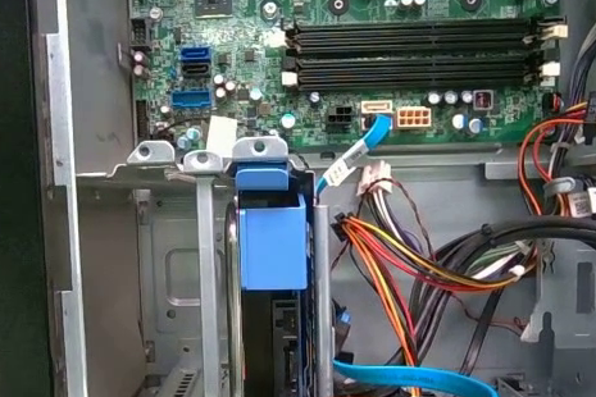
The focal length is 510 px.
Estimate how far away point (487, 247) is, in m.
0.26
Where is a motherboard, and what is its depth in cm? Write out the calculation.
Position in the image: (296, 32)
Opposite edges: (131, 39), (559, 39)
Size in pixels = 559 - 131 = 428 px
Physical size ≈ 24.0 cm
Distance from the camera = focal length * physical size / size in pixels = 510 * 24.0 / 428 = 28.6 cm
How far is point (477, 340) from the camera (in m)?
0.30
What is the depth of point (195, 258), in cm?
32.2
